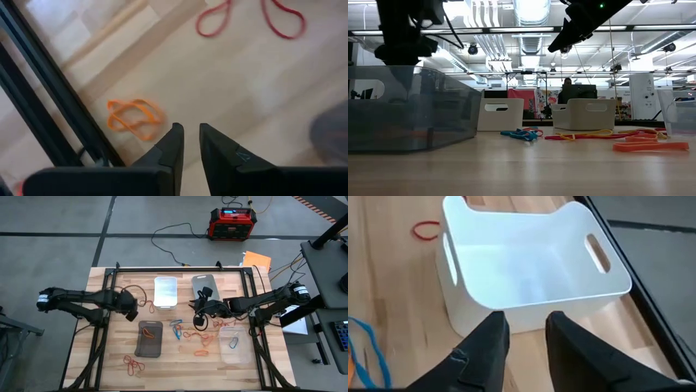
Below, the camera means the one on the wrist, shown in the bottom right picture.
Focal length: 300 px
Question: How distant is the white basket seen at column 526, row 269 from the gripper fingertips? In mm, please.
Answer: 286 millimetres

